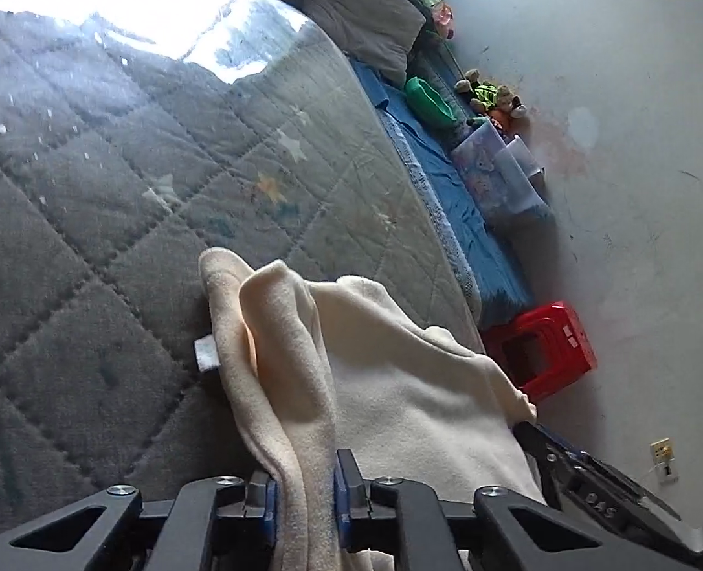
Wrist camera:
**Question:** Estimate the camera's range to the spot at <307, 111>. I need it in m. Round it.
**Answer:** 0.40 m

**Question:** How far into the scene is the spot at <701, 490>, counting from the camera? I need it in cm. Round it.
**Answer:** 147 cm

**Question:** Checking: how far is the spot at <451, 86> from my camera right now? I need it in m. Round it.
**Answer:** 2.21 m

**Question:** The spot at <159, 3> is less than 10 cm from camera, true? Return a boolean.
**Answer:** false

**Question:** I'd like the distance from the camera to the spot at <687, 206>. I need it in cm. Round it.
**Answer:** 165 cm

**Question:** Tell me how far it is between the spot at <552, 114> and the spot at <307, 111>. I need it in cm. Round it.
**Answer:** 207 cm

